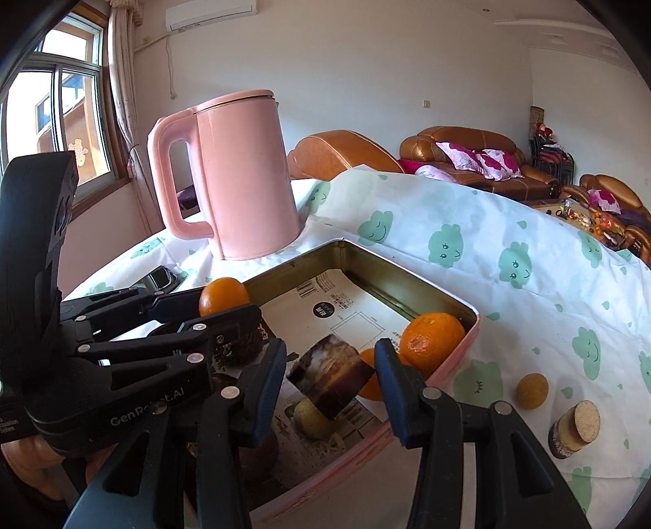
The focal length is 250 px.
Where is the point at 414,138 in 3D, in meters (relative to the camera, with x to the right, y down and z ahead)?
(0.895, -1.474, 2.186)

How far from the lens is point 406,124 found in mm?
2206

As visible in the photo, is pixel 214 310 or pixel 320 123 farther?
pixel 320 123

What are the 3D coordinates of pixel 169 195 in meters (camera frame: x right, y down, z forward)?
(-0.186, -0.099, 0.236)

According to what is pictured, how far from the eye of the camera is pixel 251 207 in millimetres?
291

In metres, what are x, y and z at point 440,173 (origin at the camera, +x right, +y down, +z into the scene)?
(0.625, -0.595, 1.202)

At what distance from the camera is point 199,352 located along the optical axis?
96 mm

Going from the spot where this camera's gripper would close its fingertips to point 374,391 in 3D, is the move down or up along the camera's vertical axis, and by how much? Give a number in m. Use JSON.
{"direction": "down", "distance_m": 0.032}

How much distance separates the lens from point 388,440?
0.117m

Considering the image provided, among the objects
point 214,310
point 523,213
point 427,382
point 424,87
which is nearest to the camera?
point 427,382

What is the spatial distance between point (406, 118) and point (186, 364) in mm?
2867

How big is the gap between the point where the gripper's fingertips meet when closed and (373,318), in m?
0.092

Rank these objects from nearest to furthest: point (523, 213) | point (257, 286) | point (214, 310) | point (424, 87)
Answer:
point (214, 310) < point (257, 286) < point (523, 213) < point (424, 87)

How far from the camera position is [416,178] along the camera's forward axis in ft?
1.098

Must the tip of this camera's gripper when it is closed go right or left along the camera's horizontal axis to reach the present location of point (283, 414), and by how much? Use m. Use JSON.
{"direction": "left", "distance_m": 0.031}

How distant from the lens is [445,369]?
120 millimetres

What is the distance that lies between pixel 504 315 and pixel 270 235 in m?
0.289

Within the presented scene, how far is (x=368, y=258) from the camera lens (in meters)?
0.221

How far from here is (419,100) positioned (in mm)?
2071

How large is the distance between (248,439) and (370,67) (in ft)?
9.114

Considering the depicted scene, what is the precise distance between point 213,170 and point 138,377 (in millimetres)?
260

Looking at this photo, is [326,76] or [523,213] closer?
[523,213]

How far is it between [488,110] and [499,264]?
11.801ft

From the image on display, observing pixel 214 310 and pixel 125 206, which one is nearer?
pixel 214 310

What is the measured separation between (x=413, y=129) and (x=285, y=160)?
8.663 ft

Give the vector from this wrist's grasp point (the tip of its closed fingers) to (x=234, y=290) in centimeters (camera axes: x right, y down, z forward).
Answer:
(-6.2, -3.0, 2.3)

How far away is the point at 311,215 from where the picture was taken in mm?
379
